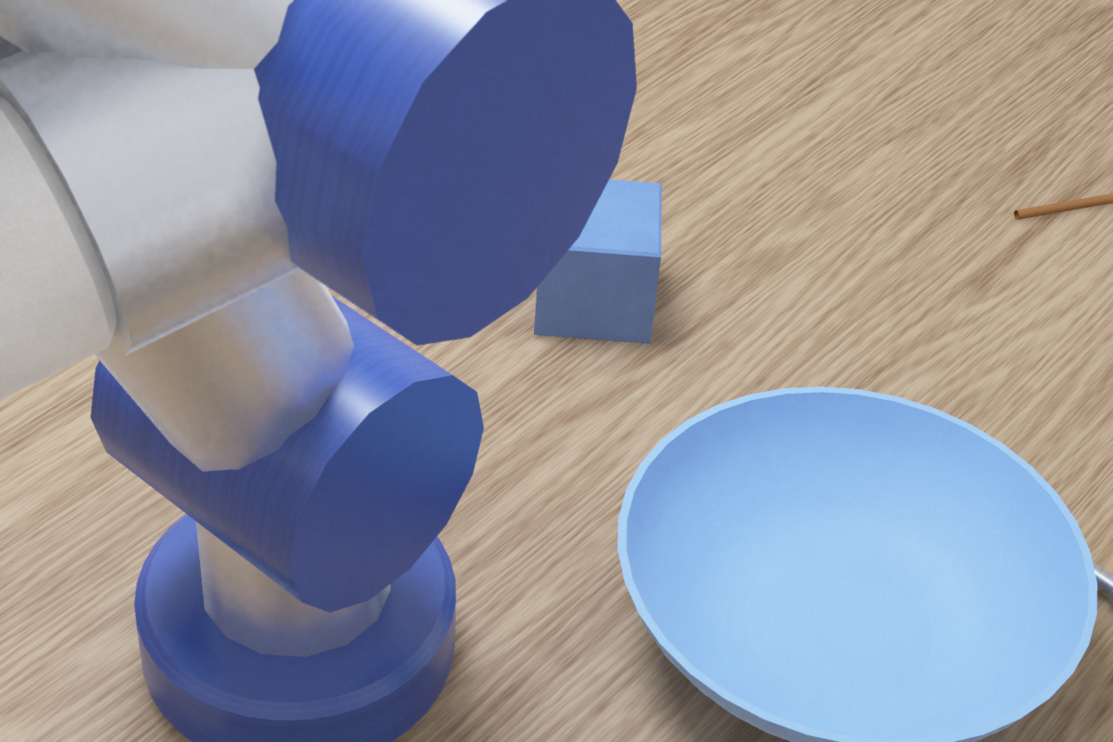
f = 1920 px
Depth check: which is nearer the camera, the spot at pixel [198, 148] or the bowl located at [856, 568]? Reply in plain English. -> The spot at pixel [198, 148] is closer.
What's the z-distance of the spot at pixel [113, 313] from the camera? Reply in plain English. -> It's roughly 38.1 cm from the lens.
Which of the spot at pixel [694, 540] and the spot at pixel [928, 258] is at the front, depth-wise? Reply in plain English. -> The spot at pixel [694, 540] is nearer the lens.
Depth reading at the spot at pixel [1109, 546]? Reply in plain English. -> Approximately 73.9 cm.
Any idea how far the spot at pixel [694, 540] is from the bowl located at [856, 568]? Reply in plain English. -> Around 6.3 cm.
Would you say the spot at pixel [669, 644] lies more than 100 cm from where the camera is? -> Nope
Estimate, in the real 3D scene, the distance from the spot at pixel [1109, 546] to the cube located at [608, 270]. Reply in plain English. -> ~22.5 cm
